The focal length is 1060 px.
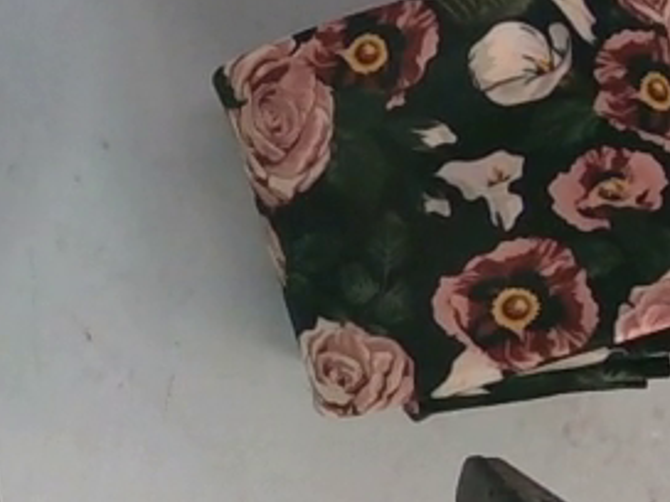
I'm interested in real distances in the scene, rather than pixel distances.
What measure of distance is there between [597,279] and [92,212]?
0.093 meters

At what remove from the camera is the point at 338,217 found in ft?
0.579

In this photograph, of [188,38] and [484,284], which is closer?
[484,284]

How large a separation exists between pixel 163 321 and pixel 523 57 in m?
0.083

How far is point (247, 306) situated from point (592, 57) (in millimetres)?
81

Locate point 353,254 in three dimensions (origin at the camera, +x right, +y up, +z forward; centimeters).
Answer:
(0.3, -0.1, 17.7)

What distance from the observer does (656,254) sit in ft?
0.566

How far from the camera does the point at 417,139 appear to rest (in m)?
0.174

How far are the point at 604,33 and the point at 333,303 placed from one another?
61 mm

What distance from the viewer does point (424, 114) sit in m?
0.174

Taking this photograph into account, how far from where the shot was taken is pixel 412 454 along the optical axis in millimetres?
229

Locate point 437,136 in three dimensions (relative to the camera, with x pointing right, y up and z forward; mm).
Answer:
(16, 18, 175)

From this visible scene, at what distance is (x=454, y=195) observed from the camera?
17.2cm

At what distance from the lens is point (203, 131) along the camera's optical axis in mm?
209

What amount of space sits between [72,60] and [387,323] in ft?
0.257

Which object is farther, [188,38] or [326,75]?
[188,38]

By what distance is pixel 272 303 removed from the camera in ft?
0.706

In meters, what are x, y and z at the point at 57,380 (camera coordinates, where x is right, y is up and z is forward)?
(-0.053, -0.025, 0.198)

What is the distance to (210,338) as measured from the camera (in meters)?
0.210

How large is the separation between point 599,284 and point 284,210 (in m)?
0.053
